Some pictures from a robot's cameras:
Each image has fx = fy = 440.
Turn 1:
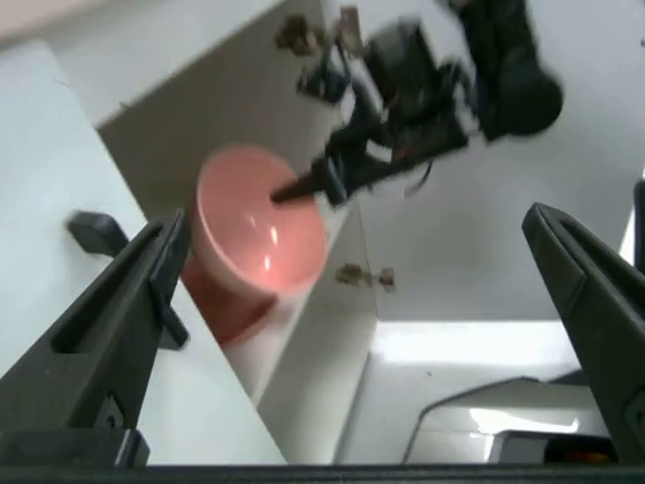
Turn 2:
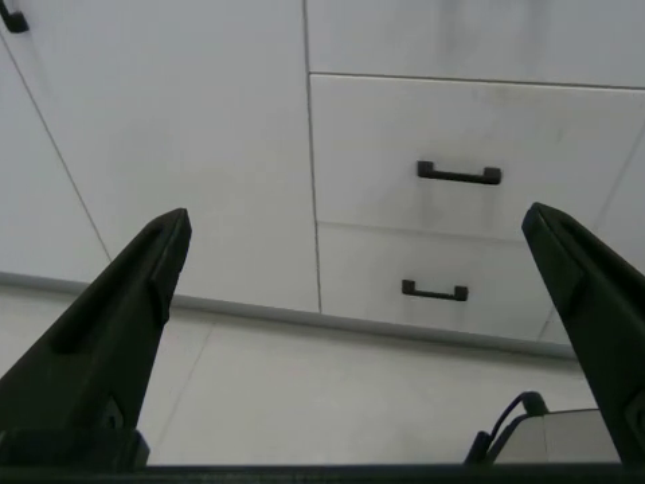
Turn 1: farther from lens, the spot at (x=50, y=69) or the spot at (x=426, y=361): spot at (x=426, y=361)
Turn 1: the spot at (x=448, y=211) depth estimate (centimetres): 66.5
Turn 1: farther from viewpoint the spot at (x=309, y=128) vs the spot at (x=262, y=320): spot at (x=309, y=128)
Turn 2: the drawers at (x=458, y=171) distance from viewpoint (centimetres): 54.2
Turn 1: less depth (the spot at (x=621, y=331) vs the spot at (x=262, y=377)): spot at (x=621, y=331)
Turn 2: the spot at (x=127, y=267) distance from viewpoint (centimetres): 10.0
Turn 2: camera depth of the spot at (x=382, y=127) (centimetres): 52.4
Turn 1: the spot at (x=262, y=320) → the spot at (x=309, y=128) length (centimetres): 28.8
